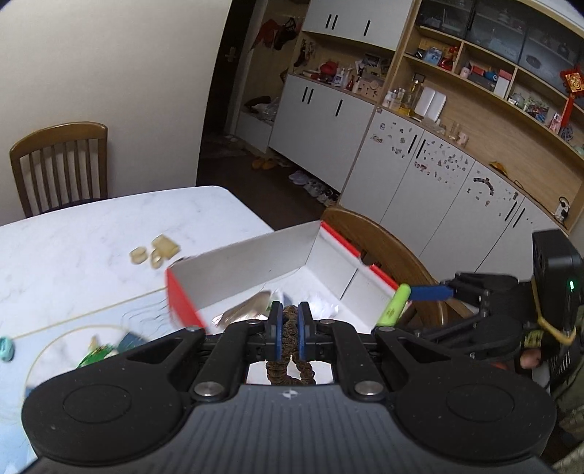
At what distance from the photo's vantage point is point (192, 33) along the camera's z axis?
2.944ft

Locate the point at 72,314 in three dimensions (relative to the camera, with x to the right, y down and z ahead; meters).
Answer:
(-0.326, 0.108, 0.305)

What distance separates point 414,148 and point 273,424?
1.981 metres

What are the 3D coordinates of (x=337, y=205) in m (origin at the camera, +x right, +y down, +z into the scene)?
(0.415, -0.327, 2.311)

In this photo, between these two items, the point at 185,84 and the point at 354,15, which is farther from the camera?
the point at 354,15

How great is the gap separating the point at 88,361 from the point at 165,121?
3.853ft

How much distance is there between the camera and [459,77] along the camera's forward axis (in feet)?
4.376

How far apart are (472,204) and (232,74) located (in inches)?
108.97

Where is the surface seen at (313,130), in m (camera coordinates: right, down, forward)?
(0.211, -0.991, 2.263)

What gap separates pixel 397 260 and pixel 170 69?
46.84 inches

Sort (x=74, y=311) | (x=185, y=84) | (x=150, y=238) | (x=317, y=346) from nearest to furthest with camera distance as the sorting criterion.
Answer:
(x=317, y=346) < (x=74, y=311) < (x=150, y=238) < (x=185, y=84)

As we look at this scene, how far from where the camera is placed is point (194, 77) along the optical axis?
3.496 ft

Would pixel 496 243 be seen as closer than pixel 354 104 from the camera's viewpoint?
Yes

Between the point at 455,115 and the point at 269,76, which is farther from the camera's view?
the point at 269,76

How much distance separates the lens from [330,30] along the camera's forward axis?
178.5 cm

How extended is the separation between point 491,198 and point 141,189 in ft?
6.762

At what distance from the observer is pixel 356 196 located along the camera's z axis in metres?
2.142

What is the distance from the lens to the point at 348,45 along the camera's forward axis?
2.001 metres

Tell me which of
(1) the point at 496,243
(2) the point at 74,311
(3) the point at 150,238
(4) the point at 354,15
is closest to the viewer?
(2) the point at 74,311

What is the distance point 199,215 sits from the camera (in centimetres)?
57.7

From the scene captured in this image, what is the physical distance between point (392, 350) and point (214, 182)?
92.32 inches

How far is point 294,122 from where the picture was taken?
93.88 inches

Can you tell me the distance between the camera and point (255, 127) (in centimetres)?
279.9
